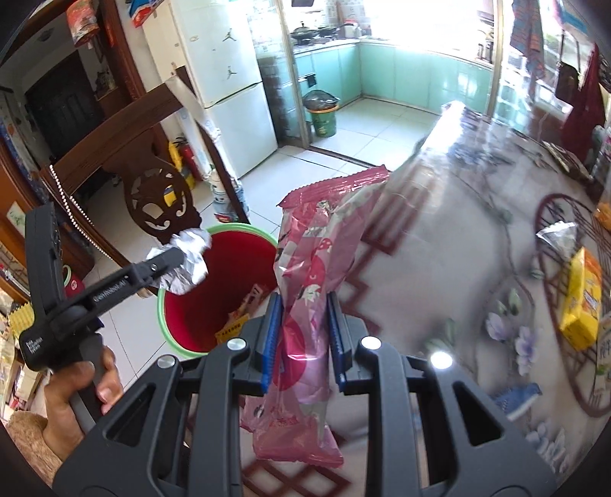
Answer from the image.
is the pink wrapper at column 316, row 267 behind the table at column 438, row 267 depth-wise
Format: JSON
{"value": false}
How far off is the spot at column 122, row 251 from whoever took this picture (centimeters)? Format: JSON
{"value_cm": 142.1}
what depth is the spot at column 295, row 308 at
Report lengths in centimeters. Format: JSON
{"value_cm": 9.6}
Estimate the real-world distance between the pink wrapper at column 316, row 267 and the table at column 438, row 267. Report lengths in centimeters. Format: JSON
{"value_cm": 18.3}
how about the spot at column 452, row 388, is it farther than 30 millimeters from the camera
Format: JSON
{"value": true}
